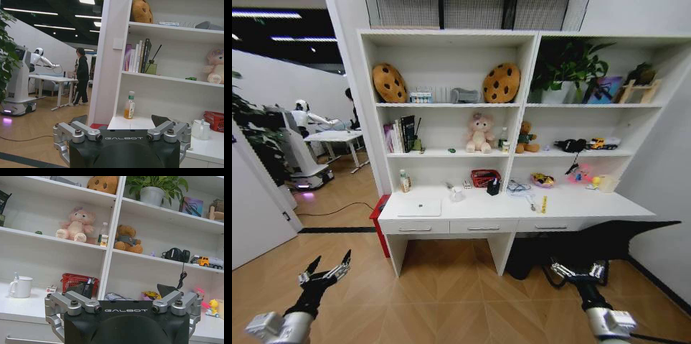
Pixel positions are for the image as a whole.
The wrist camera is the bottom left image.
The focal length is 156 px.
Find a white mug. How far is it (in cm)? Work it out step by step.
Location: (21, 286)
Endpoints: (18, 298), (22, 276)
Span in the image = √((22 - 18)² + (298 - 276)²) = 22 px
True span ≈ 10.6 cm
Distance = focal length × true span / span in the image = 156 × 10.6 / 22 = 75.2 cm
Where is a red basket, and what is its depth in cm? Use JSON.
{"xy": [77, 281], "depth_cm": 100.0}
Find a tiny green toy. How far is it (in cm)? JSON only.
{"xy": [38, 232], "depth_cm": 96.8}
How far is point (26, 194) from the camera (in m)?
1.137
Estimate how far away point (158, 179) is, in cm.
102.4
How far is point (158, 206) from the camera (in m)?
1.053
